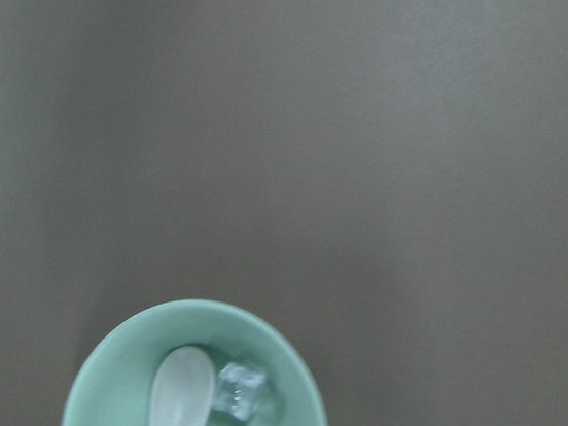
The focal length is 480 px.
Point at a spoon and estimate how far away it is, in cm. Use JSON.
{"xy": [184, 380], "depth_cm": 28.1}
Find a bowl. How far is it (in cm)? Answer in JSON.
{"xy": [105, 418], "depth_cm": 26.1}
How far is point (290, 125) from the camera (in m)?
0.314
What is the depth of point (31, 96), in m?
0.361
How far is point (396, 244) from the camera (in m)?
0.284
